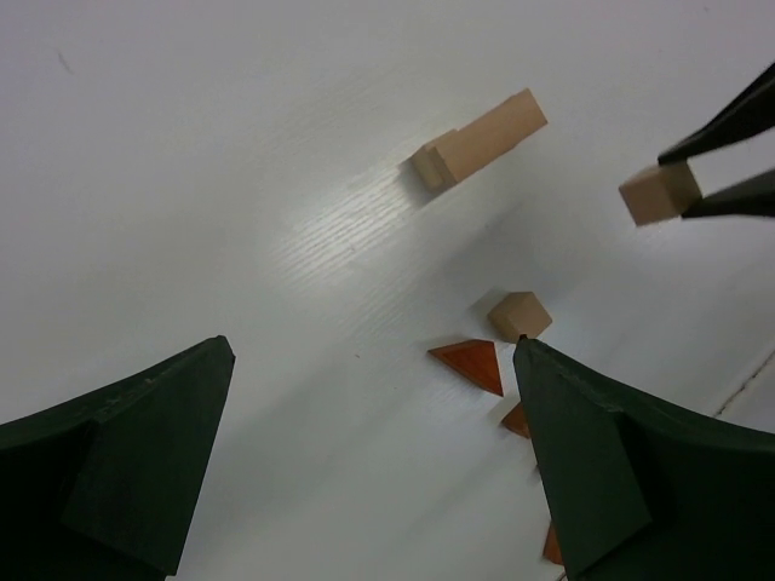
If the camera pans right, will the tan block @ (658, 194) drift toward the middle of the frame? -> yes
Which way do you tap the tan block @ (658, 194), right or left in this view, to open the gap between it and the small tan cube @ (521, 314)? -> right
